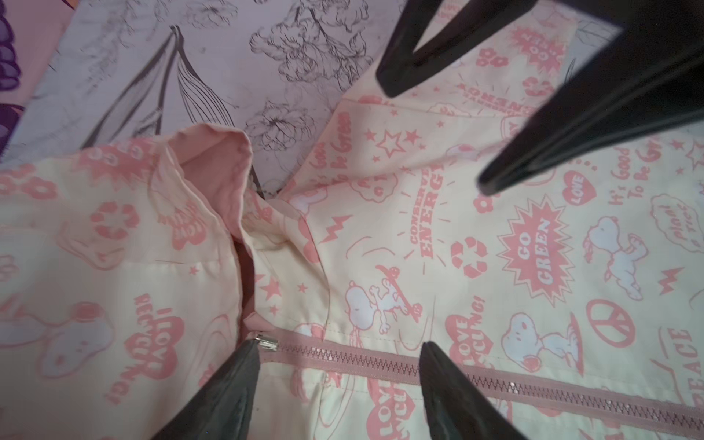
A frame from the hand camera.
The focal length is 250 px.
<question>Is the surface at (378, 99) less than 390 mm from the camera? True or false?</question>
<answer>true</answer>
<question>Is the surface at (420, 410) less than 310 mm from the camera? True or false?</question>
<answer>true</answer>
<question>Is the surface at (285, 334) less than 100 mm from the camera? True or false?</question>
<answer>false</answer>
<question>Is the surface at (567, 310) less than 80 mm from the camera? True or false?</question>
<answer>false</answer>
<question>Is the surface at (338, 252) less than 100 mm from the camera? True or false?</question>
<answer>false</answer>
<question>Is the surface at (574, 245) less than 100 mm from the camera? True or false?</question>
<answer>false</answer>
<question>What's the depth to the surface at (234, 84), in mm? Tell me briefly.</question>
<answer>The depth is 251 mm.</answer>
